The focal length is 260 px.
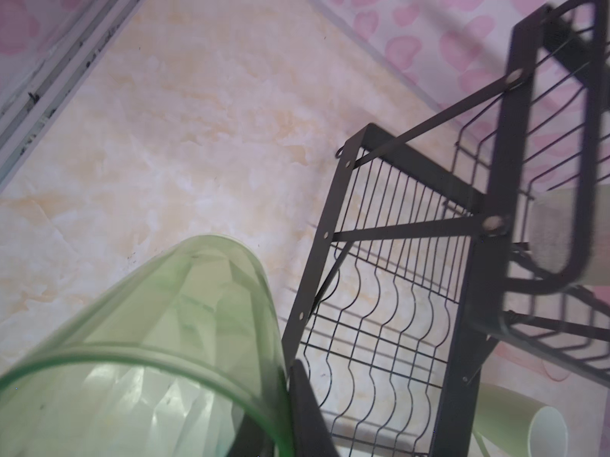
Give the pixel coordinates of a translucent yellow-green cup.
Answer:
[130,356]

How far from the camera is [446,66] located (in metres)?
0.463

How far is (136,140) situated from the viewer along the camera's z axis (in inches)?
11.55

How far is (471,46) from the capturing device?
0.425 metres

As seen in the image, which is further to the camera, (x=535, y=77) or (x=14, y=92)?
(x=14, y=92)

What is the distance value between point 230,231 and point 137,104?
18.6 centimetres

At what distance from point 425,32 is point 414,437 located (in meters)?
0.594

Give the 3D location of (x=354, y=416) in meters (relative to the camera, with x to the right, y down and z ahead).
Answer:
(0.068, 0.252, 0.374)

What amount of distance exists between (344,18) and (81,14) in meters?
0.396

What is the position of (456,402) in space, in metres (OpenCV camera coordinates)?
(0.220, 0.239, 0.399)

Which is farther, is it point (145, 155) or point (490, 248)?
point (145, 155)

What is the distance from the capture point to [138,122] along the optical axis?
29.6 centimetres

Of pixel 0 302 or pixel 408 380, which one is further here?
pixel 408 380

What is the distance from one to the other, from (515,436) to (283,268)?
37.4 cm

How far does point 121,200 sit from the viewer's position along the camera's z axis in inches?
11.09

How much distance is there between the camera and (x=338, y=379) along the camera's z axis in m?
0.370

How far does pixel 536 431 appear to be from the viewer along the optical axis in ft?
1.341

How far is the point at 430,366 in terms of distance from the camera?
1.418 feet
